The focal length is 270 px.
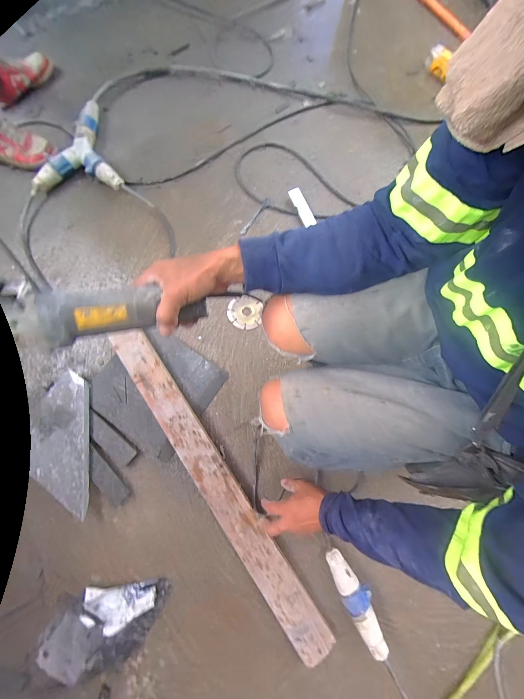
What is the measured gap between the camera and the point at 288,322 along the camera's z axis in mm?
374

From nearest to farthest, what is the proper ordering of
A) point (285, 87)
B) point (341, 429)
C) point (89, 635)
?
point (341, 429), point (89, 635), point (285, 87)

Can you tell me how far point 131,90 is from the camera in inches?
36.73

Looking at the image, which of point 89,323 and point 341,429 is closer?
point 89,323

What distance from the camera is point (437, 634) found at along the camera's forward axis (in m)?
0.584

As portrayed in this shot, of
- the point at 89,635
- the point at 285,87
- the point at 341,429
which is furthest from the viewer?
the point at 285,87

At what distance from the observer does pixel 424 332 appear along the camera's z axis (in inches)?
15.05

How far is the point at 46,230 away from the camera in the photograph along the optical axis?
81.8 centimetres

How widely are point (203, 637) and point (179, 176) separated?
1229 millimetres

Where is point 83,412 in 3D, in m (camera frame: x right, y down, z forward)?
(-0.441, 0.157, 0.655)

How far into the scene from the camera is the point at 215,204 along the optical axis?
2.754 feet

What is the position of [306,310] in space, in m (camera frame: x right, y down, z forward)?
(0.063, -0.055, 0.374)

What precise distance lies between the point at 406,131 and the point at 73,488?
1447 millimetres

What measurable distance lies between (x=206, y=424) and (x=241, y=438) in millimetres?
97

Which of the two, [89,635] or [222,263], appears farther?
[89,635]

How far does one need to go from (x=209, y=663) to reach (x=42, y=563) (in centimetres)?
43.3

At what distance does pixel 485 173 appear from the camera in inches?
9.22

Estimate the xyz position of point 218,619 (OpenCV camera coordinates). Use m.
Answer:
(-0.096, 0.589, 0.579)

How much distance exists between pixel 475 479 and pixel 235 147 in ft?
3.494

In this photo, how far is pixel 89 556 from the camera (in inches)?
24.08

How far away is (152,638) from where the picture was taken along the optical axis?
22.98 inches

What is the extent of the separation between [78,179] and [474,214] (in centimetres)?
108.7

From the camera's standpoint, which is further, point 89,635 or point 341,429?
point 89,635
